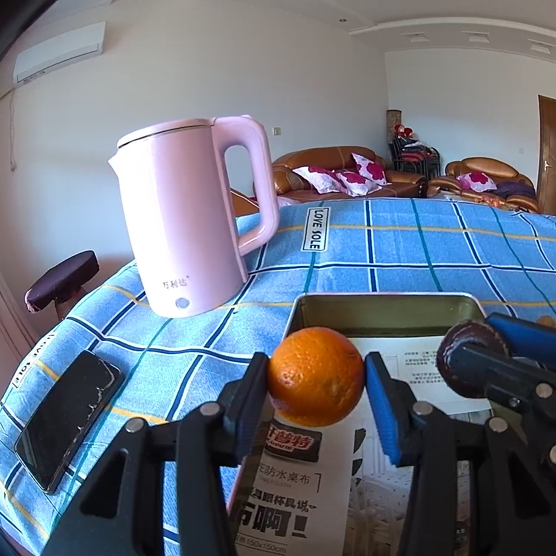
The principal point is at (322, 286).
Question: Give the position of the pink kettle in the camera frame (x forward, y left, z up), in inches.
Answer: (8.2, 5.7, 4.8)

